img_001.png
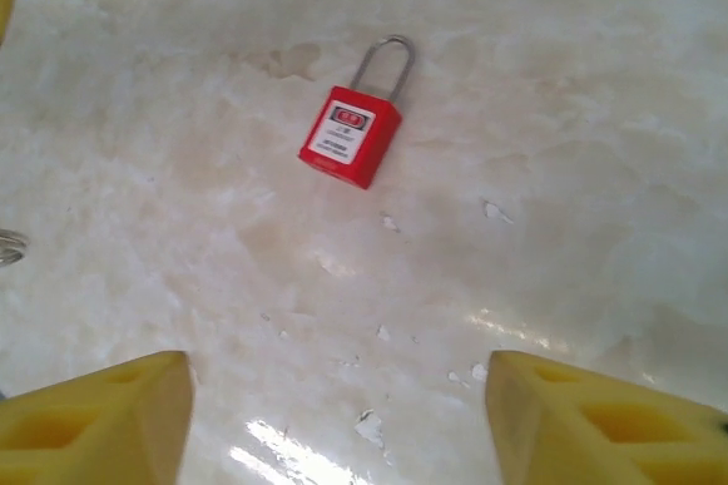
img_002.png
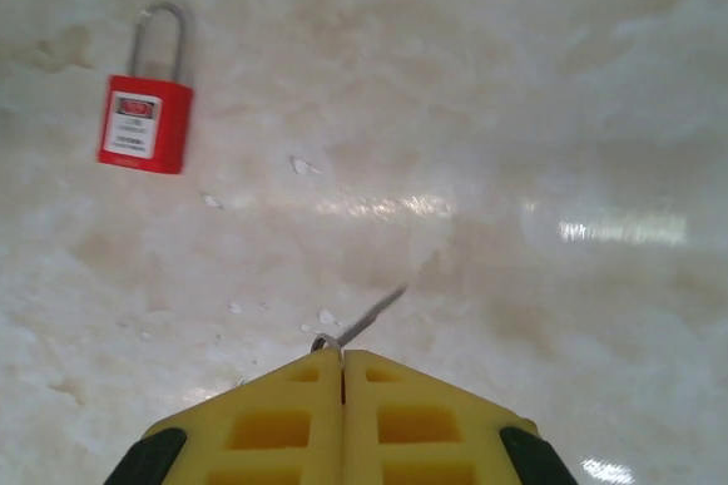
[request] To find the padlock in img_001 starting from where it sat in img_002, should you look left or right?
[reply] Right.
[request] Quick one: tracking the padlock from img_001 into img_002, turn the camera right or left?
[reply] Left.
